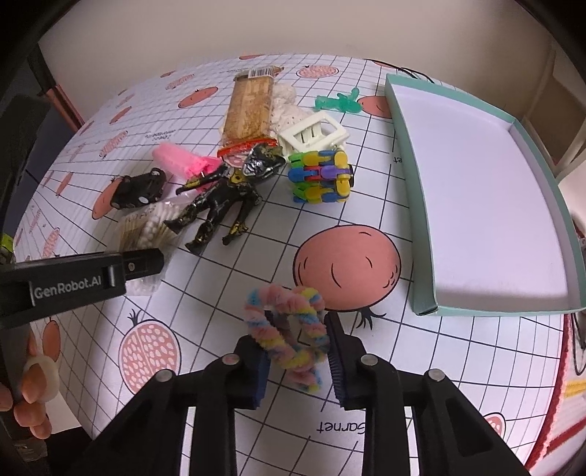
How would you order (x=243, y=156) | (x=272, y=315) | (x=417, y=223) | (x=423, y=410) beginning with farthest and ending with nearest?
(x=243, y=156)
(x=417, y=223)
(x=272, y=315)
(x=423, y=410)

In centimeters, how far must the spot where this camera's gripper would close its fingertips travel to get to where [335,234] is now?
6.3

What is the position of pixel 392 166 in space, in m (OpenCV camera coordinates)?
(0.083, -0.079, 0.172)

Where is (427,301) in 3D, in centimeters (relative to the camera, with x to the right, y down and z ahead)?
(7.0, 2.4, 10.5)

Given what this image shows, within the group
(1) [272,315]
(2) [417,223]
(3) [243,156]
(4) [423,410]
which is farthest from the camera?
(3) [243,156]

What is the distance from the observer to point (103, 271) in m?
0.069

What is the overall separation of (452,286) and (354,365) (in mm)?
101

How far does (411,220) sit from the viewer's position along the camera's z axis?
0.481 ft

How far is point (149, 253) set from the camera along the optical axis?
5.10 inches

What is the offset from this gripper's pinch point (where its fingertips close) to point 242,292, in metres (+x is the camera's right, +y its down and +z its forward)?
(-0.036, -0.014, 0.013)

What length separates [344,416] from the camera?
0.350ft

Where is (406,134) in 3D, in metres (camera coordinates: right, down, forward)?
(0.092, -0.103, 0.151)

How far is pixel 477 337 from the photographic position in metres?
0.112

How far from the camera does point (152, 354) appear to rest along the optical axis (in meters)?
0.129

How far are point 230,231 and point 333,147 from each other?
0.103m

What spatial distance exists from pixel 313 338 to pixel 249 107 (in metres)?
0.179

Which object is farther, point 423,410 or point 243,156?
point 243,156

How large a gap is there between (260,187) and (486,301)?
0.198m

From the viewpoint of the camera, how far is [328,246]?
149 mm

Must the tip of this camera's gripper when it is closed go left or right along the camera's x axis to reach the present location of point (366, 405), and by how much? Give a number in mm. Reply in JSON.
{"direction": "right", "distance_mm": 24}

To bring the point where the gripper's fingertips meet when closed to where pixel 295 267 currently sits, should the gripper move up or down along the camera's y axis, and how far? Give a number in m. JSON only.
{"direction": "up", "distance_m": 0.030}

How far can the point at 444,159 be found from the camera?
6.64 inches

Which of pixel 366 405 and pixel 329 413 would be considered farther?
pixel 329 413

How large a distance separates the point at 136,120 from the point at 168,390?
0.465 m

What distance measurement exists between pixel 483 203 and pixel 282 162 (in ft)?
0.591

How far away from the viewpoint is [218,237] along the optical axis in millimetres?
160
